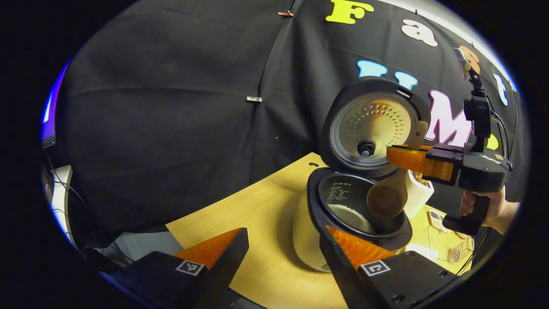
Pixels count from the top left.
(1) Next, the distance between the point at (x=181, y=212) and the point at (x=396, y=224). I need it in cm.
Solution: A string stretched from the point at (x=181, y=212) to the point at (x=396, y=224) would measure 95.2 cm.
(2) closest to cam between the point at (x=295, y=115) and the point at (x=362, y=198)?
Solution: Of the point at (x=295, y=115) and the point at (x=362, y=198), nearest the camera position is the point at (x=362, y=198).
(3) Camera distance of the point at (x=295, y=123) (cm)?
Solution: The distance from the camera to the point at (x=295, y=123) comes out to 90.7 cm.
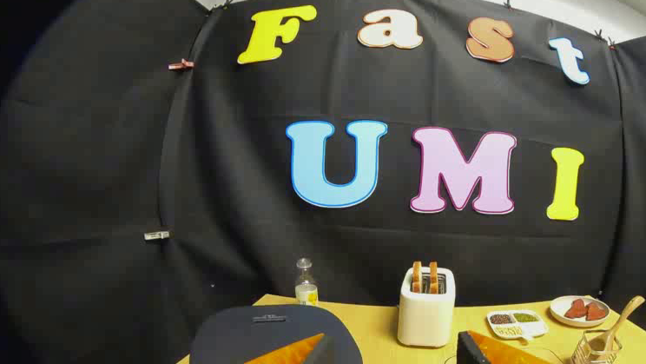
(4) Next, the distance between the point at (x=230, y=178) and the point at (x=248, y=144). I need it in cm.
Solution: A string stretched from the point at (x=230, y=178) to the point at (x=248, y=144) would measure 14.8 cm.
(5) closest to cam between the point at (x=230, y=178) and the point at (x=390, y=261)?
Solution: Of the point at (x=230, y=178) and the point at (x=390, y=261), nearest the camera position is the point at (x=390, y=261).
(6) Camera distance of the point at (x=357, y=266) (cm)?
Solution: The distance from the camera to the point at (x=357, y=266) comes out to 82.6 cm.
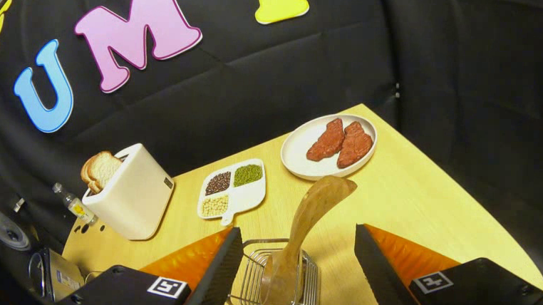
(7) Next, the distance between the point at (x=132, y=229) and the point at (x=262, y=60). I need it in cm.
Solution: A string stretched from the point at (x=132, y=229) to the point at (x=262, y=60) would measure 60.3 cm.
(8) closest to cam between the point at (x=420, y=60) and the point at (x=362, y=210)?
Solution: Of the point at (x=420, y=60) and the point at (x=362, y=210), nearest the camera position is the point at (x=362, y=210).
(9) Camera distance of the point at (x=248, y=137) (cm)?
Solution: The distance from the camera to the point at (x=248, y=137) comes out to 72.6 cm.
